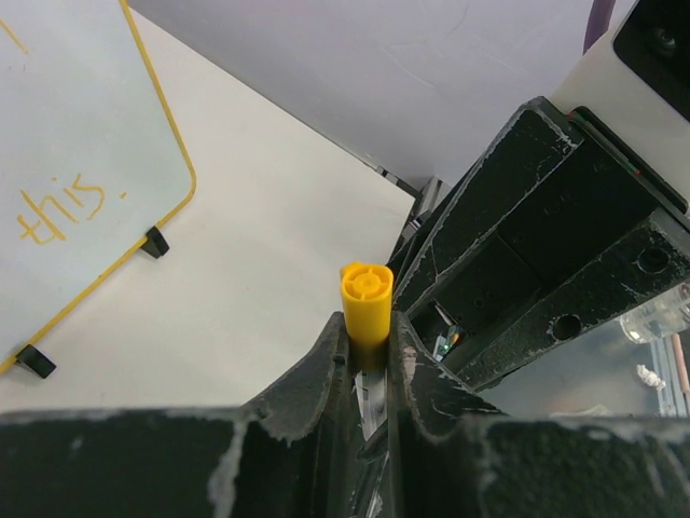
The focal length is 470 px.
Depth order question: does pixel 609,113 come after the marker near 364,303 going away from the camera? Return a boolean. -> True
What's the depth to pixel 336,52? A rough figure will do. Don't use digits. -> Twenty-eight inches
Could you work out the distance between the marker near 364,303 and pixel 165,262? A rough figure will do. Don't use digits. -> Eighteen inches
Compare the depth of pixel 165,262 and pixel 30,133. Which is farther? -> Pixel 165,262
